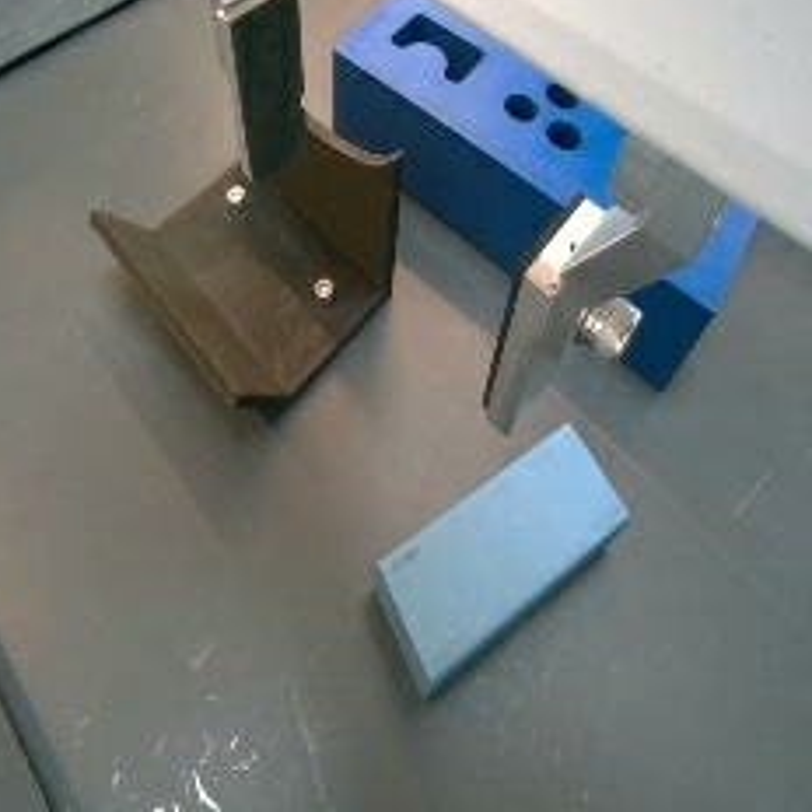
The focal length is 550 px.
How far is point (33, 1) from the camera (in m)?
0.390
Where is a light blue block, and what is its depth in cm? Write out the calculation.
Location: (453, 589)
Edges: (396, 634), (605, 481)
Size in the image = sqrt((605 - 396)**2 + (634 - 481)**2) = 259 px
Real size ~ 10.1 cm
Distance = focal length * real size / size in the image = 550 * 10.1 / 259 = 21.4 cm
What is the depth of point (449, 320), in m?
0.298
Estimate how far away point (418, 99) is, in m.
0.299
